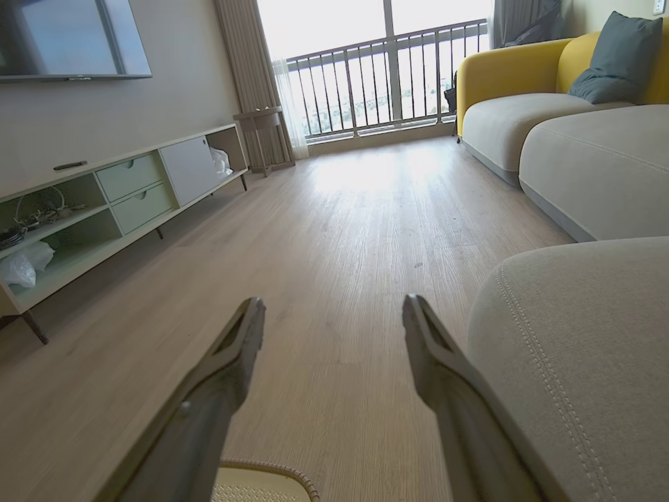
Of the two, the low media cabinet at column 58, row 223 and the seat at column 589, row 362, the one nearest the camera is the seat.
